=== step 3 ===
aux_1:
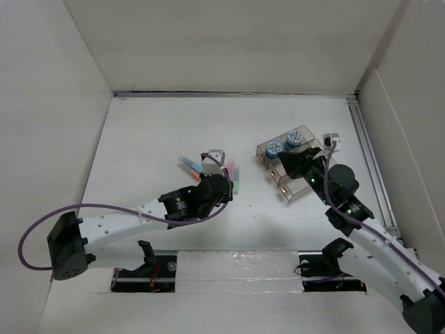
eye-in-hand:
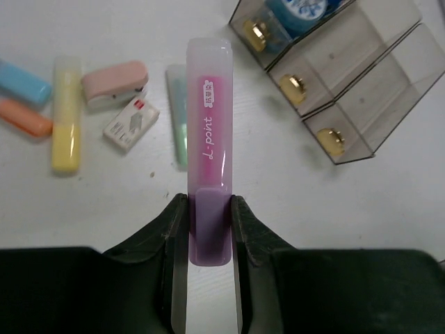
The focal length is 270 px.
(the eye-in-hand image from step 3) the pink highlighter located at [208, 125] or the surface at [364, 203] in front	the pink highlighter located at [208, 125]
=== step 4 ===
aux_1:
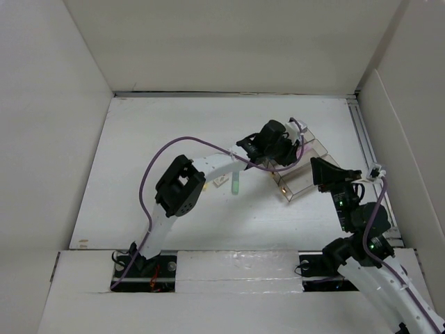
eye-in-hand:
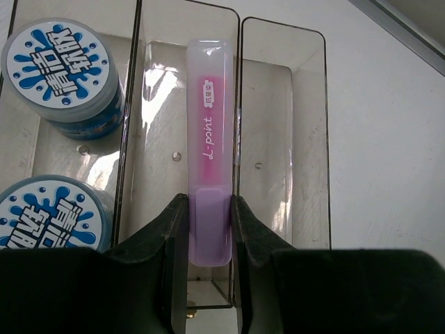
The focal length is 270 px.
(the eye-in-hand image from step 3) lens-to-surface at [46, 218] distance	26 cm
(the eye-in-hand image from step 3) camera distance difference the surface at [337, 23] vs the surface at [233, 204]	28 cm
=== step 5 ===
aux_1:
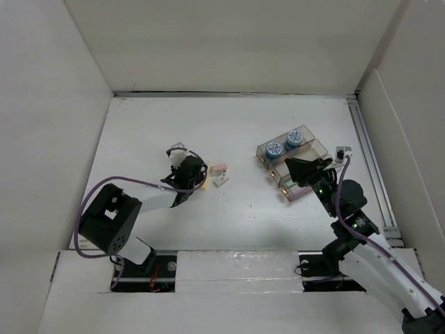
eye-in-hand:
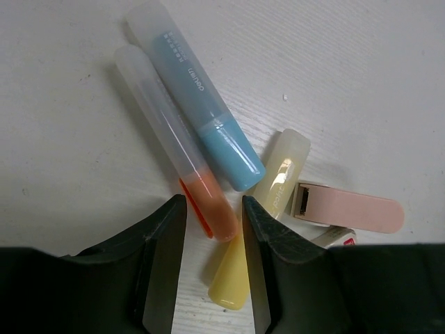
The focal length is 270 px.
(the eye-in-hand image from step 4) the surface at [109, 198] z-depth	23 cm
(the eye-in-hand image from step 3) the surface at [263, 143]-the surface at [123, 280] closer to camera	the surface at [123, 280]
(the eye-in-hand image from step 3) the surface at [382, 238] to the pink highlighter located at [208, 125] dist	36 cm
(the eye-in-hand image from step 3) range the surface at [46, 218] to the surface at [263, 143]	25 cm
